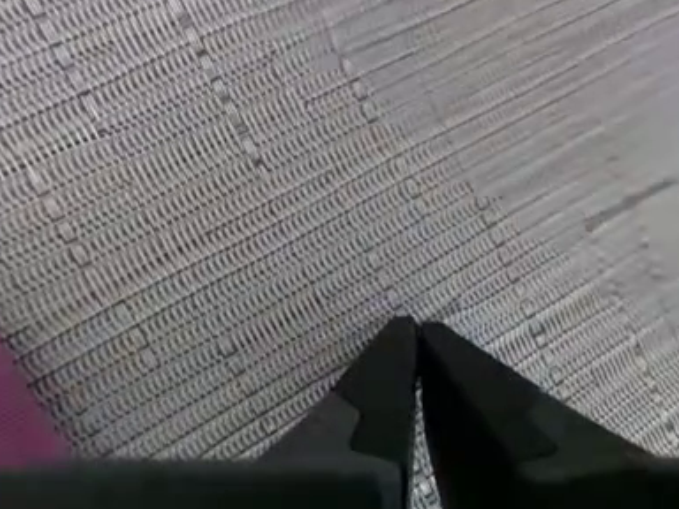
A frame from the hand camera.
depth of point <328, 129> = 10.2 cm
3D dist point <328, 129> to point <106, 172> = 3.7 cm
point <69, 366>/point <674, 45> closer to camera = point <69, 366>
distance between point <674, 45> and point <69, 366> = 13.4 cm
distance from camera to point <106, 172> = 9.4 cm
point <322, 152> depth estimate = 10.2 cm
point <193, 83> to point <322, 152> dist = 2.4 cm
